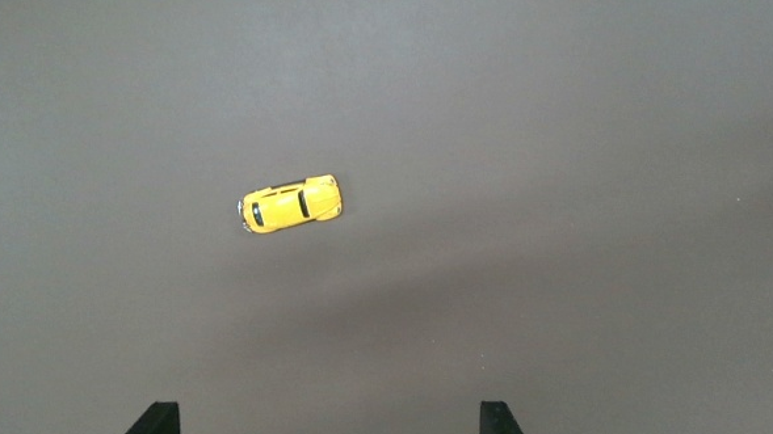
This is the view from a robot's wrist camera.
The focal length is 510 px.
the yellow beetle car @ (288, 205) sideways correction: 6.9 cm left
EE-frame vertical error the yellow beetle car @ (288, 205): 4.3 cm up
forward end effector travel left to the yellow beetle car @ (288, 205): 37.2 cm
